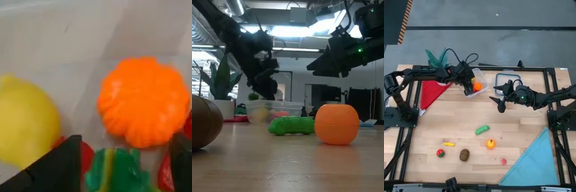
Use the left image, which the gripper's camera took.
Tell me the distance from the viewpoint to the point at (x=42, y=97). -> Roughly 15.9 cm.
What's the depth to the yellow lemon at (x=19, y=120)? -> Roughly 14.4 cm from the viewpoint.
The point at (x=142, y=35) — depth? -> 20.0 cm from the camera.
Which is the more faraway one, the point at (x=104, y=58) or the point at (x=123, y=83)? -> The more distant is the point at (x=104, y=58).
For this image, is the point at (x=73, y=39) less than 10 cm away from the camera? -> No.
